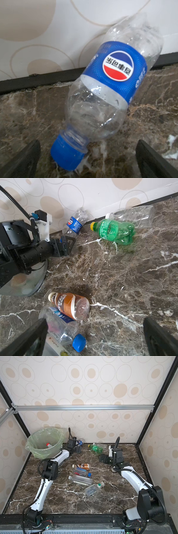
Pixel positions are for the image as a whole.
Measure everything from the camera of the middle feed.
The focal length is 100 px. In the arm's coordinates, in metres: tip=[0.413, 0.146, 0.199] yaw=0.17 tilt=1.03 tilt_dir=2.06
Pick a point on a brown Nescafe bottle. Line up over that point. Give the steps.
Brown Nescafe bottle: at (70, 306)
Spot straight below the gripper: (130, 321)
Gap right in the picture ≈ -0.131 m
Gap up in the picture ≈ 0.034 m
Picture right, in the arm's axes = (cos(yaw), sin(yaw)) = (cos(0.17), sin(0.17)) = (0.986, 0.169)
Picture up, in the arm's axes = (-sin(yaw), cos(yaw)) = (-0.169, 0.986)
Move = gap right × picture right + gap up × picture up = -0.131 × (0.986, 0.169) + 0.034 × (-0.169, 0.986) = (-0.135, 0.011) m
Goal = tip + move = (0.413, 0.146) + (-0.135, 0.011) = (0.278, 0.157) m
Distance to move = √((-0.135)² + 0.011²) = 0.135 m
Lined up before moving (within 0.02 m)? 0.135 ≥ 0.02, so no
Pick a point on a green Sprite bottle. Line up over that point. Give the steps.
Green Sprite bottle: at (114, 231)
Spot straight below the gripper: (130, 321)
Gap right in the picture ≈ 0.003 m
Gap up in the picture ≈ 0.218 m
Picture right, in the arm's axes = (cos(yaw), sin(yaw)) = (cos(0.17), sin(0.17)) = (0.986, 0.169)
Picture up, in the arm's axes = (-sin(yaw), cos(yaw)) = (-0.169, 0.986)
Move = gap right × picture right + gap up × picture up = 0.003 × (0.986, 0.169) + 0.218 × (-0.169, 0.986) = (-0.034, 0.215) m
Goal = tip + move = (0.413, 0.146) + (-0.034, 0.215) = (0.379, 0.361) m
Distance to move = √((-0.034)² + 0.215²) = 0.218 m
Lined up before moving (within 0.02 m)? 0.218 ≥ 0.02, so no
